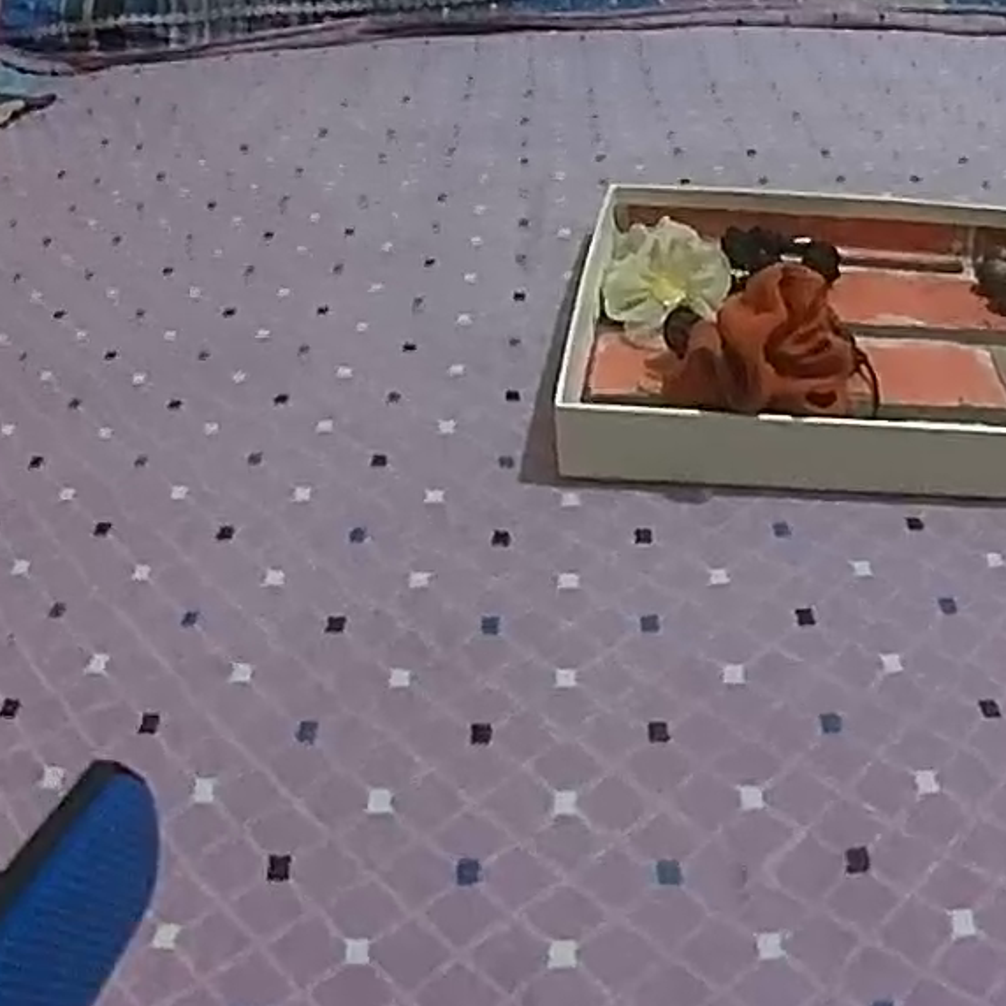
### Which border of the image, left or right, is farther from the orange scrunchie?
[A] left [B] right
A

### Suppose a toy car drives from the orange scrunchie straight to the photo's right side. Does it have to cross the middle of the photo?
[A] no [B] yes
A

